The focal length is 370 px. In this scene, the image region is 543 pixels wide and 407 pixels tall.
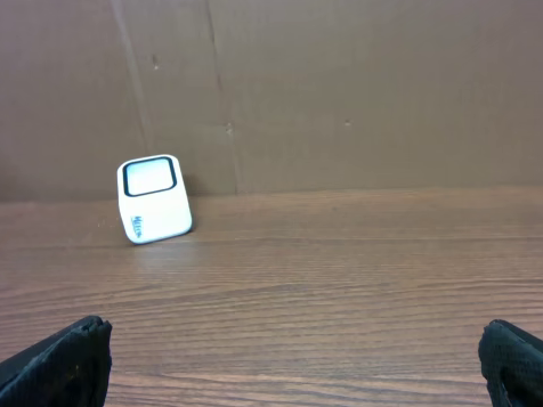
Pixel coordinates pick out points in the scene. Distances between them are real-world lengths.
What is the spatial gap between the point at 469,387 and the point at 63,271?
1.570 feet

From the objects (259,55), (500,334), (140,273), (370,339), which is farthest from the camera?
(259,55)

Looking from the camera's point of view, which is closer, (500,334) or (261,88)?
(500,334)

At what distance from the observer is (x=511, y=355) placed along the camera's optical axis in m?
0.077

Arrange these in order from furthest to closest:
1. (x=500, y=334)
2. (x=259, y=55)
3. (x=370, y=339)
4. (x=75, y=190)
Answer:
(x=75, y=190), (x=259, y=55), (x=370, y=339), (x=500, y=334)

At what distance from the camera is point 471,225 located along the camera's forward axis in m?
0.477

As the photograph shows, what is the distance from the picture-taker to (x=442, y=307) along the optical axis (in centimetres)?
35.0

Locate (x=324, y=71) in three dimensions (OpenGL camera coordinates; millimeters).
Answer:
(81, 200, -553)

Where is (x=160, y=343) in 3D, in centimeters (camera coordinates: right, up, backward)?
(-10.4, -13.2, -35.8)

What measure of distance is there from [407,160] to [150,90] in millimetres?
434

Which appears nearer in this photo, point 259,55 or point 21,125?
point 259,55

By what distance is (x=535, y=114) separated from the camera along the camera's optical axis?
1.714ft

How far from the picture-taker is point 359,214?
541 mm

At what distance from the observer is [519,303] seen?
1.110 ft

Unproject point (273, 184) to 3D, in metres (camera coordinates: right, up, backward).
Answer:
(0.005, 0.034, -0.651)

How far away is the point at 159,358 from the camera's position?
1.122 ft

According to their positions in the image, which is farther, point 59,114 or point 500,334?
point 59,114

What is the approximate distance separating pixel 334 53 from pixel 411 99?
136mm

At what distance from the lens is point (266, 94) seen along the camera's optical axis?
584 mm

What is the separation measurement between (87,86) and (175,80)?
15.3 cm

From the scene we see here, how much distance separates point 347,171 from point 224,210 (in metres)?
0.214

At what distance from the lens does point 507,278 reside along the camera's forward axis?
1.222ft

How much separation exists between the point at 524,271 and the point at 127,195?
1.662 feet
